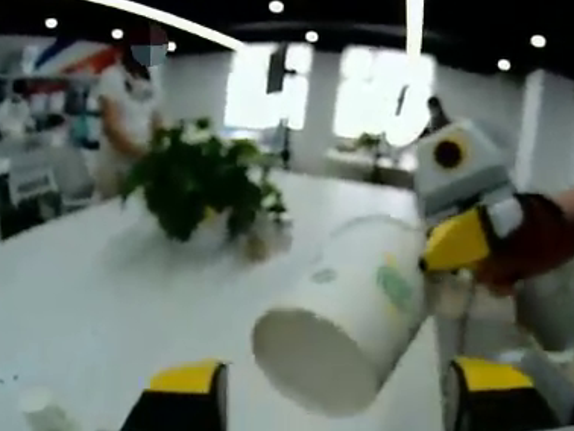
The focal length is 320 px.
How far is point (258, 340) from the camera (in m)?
0.116
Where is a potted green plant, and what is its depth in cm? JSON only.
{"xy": [196, 176], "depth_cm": 64.6}
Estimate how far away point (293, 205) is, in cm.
130.5
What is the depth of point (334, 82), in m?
5.163
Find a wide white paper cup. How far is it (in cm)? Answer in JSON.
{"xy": [334, 336], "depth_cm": 10.1}
